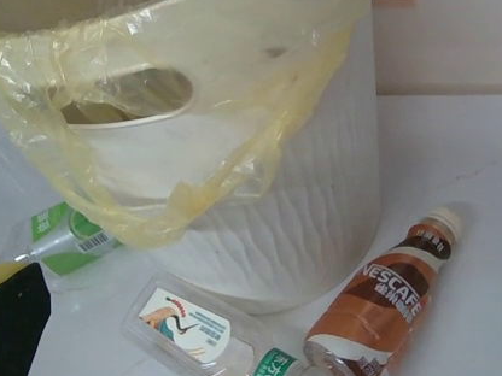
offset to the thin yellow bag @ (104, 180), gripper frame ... left by 92 millimeters, then down by 72 millimeters, then forward by 143 millimeters
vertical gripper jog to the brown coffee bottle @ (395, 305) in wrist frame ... down by 187 millimeters
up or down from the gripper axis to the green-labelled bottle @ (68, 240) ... down
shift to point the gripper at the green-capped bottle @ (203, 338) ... left by 51 millimeters, then down by 217 millimeters
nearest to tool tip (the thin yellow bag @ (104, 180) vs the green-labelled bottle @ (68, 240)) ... the thin yellow bag
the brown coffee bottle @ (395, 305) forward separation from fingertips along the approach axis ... 163 millimeters
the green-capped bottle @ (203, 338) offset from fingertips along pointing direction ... 160 millimeters
